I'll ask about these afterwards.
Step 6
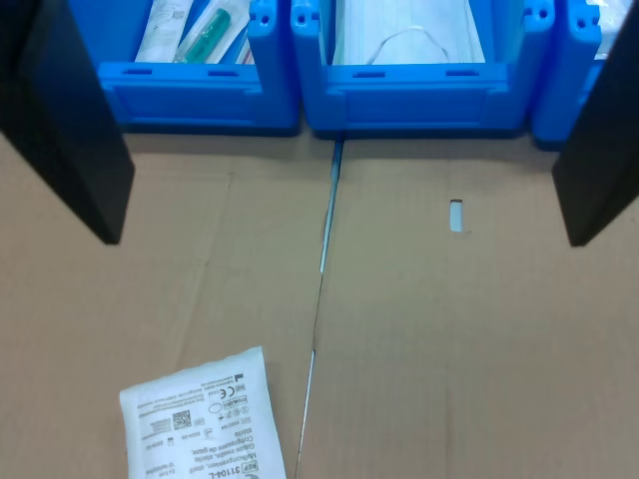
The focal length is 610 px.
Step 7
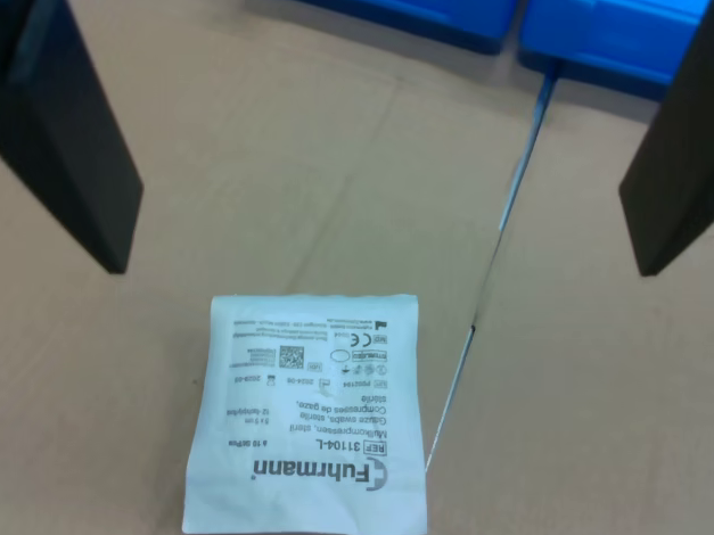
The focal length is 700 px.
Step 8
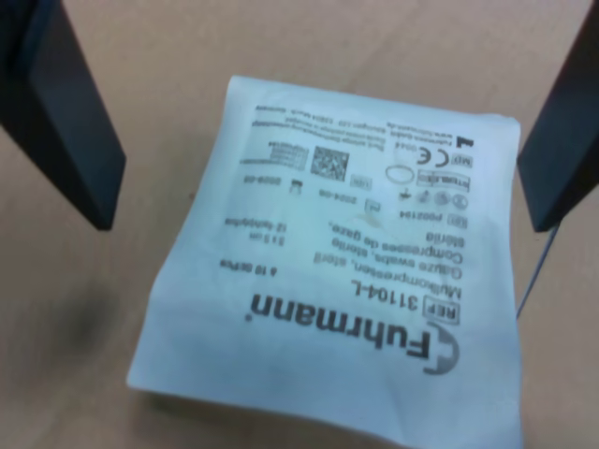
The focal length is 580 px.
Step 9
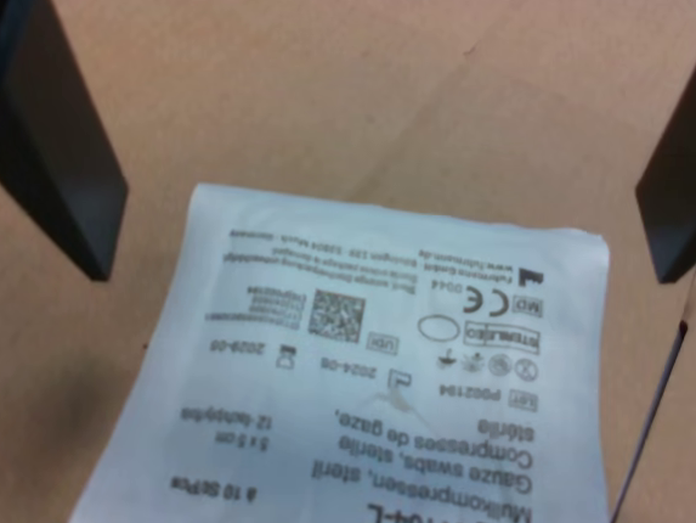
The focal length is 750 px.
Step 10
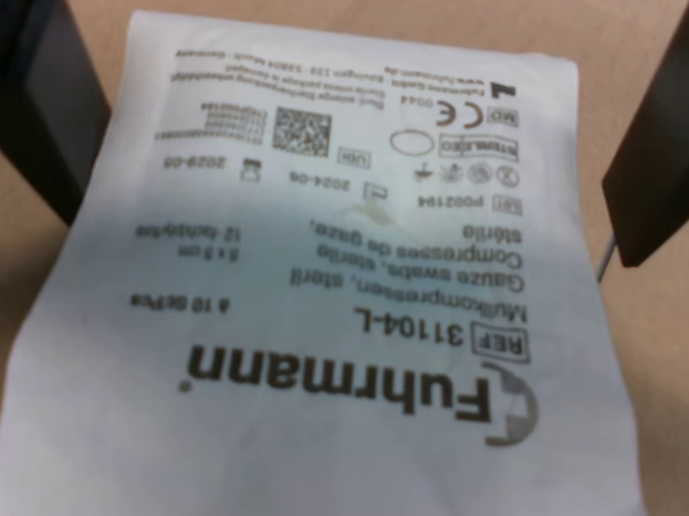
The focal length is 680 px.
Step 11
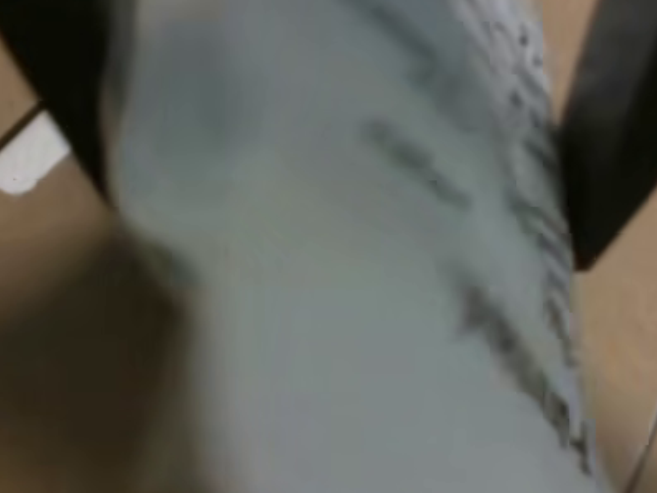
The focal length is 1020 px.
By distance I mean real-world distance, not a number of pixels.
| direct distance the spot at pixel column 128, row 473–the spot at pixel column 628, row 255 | 6.6 cm. |
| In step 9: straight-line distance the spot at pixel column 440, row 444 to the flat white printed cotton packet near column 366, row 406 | 1.2 cm. |
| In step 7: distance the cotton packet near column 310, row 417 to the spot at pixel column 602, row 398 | 11.6 cm. |
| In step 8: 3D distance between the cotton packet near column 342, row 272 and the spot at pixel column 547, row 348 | 6.1 cm. |
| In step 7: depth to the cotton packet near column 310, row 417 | 22.4 cm. |
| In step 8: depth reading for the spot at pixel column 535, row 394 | 13.5 cm. |
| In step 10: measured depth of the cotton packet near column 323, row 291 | 8.3 cm. |
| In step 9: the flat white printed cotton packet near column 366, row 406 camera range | 11.0 cm. |
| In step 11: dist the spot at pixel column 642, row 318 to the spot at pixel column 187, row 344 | 5.4 cm. |
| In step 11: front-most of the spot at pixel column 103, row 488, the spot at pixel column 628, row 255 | The spot at pixel column 103, row 488. |
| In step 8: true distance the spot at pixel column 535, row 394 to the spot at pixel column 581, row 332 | 2.2 cm. |
